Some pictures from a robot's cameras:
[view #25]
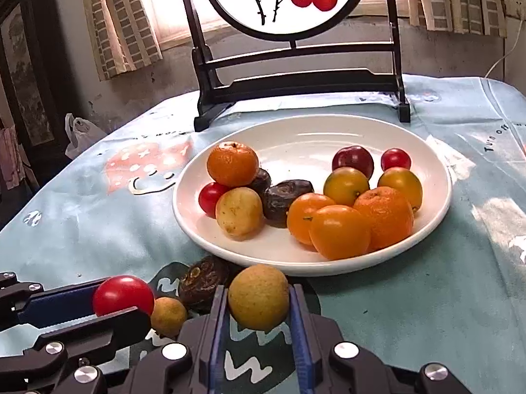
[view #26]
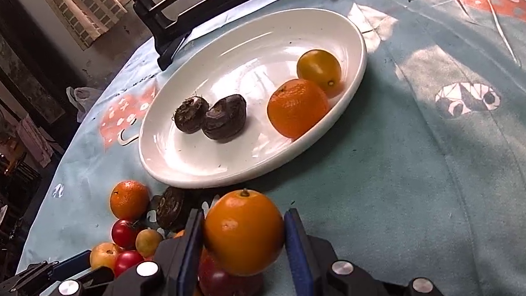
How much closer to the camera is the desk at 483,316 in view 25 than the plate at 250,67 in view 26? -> 18.0 cm
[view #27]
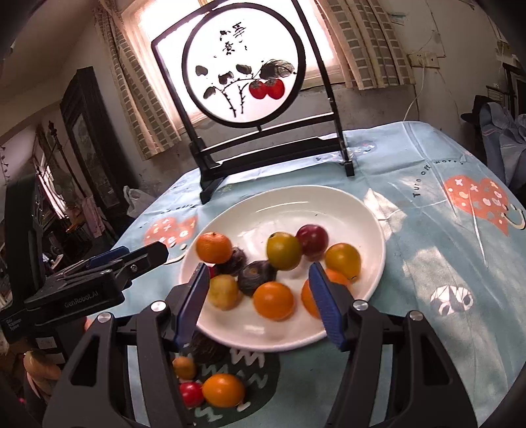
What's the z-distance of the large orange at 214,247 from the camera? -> 22.5 cm
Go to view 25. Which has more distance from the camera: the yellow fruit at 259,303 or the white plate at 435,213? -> The white plate
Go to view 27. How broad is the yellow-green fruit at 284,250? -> 3.8 cm
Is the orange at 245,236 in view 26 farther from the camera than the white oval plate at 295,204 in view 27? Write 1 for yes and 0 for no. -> 0
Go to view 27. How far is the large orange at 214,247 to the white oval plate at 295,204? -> 15.2 cm
